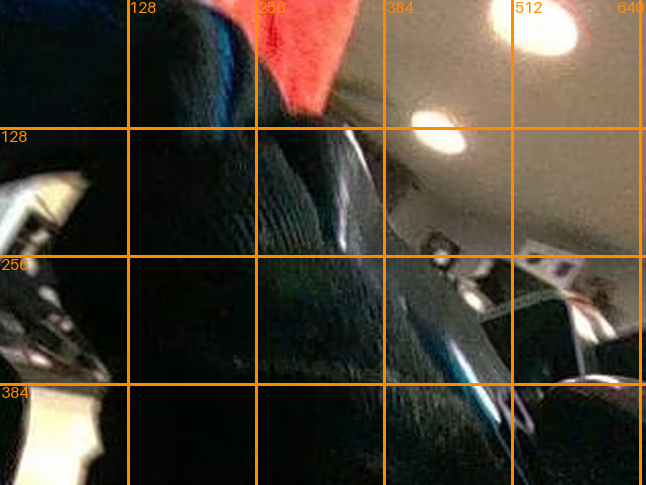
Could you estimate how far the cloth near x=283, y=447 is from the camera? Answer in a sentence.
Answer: Its depth is about 0.083 m.
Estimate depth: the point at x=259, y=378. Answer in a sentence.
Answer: I'd estimate 0.086 m.
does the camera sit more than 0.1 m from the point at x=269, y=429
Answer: no
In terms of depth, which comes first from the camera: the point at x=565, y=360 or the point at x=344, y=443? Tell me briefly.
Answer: The point at x=344, y=443, it seems.
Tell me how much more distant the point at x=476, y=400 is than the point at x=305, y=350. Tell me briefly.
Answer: By about 0.021 m.
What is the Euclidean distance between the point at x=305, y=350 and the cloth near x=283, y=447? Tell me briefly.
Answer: 0.010 m or so.
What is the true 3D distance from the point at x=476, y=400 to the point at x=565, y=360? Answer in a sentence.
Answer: The distance is about 0.076 m.
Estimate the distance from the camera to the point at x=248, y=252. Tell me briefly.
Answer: Estimated at 0.090 m.
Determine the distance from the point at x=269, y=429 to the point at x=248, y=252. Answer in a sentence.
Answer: That's roughly 0.019 m.
